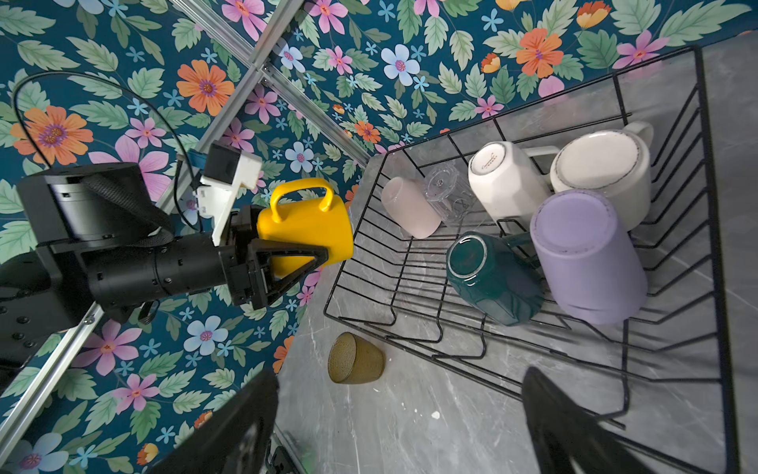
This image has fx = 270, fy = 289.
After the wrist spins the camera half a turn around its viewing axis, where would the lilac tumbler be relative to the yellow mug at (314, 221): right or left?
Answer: Left.
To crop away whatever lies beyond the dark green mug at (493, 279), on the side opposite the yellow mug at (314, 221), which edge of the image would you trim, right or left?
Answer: Right.
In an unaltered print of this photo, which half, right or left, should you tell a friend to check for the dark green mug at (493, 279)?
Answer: Right.
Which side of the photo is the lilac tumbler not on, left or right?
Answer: Left.
